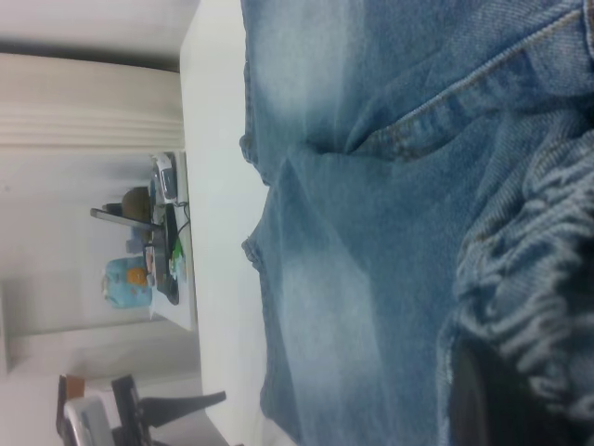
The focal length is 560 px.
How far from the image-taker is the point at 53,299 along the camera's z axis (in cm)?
295.7

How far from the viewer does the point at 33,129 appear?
0.963m

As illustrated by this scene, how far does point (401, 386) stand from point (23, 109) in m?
0.836

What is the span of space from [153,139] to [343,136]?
78.1cm

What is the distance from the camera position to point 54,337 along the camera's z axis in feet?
9.743

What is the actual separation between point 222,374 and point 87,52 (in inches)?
24.52

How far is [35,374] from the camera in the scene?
293.9cm

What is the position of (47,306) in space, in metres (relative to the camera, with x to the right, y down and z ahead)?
(-1.265, 0.403, 2.952)

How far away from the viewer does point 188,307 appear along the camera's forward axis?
1711 mm

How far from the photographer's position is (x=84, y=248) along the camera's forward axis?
9.726 feet

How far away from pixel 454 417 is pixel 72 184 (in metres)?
2.585

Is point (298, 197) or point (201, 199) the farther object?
point (201, 199)

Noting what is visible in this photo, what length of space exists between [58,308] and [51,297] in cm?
6.3

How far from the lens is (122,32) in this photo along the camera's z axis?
940 mm

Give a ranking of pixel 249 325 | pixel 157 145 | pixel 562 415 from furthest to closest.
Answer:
pixel 157 145 → pixel 249 325 → pixel 562 415

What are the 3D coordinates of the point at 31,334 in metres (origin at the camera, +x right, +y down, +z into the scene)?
(-1.342, 0.544, 2.933)

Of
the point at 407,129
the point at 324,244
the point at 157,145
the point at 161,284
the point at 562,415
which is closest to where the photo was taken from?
the point at 562,415

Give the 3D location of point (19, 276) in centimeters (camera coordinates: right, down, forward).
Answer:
(-138.3, 24.4, 289.9)

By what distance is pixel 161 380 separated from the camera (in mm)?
3028

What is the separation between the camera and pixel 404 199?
0.287 metres

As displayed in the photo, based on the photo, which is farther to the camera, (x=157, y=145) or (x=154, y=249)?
(x=154, y=249)

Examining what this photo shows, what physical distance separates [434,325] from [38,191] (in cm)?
260.5

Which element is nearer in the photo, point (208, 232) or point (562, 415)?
point (562, 415)
